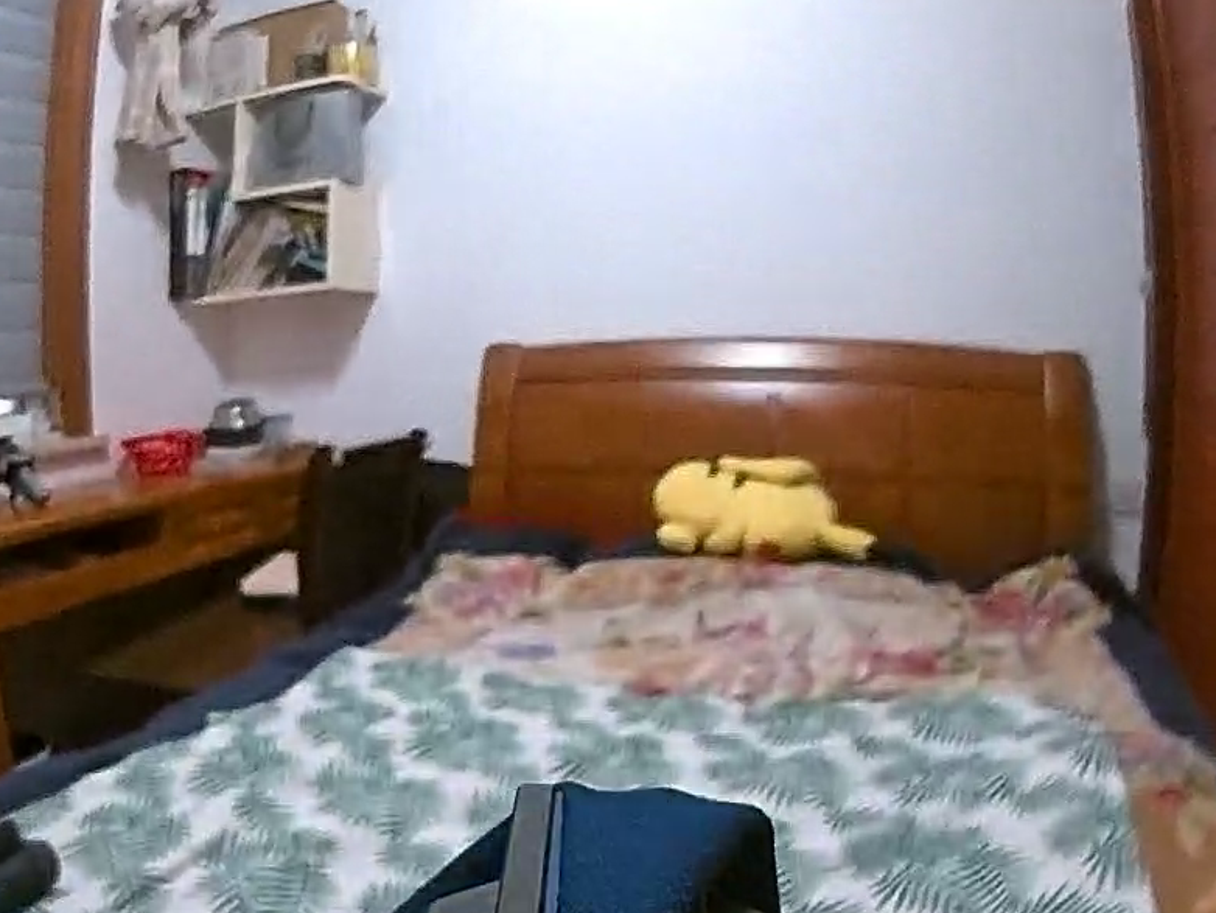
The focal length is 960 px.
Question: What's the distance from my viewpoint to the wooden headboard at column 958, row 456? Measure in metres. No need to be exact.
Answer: The camera is 2.03 metres from the wooden headboard at column 958, row 456.

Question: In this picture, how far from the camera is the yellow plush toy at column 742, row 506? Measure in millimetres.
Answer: That's 1991 millimetres.

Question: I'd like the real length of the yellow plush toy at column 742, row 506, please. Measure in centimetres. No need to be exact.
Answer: Somewhere around 38 centimetres.

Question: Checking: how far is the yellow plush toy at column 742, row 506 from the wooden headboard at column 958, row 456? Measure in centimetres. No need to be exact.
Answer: They're about 52 centimetres apart.

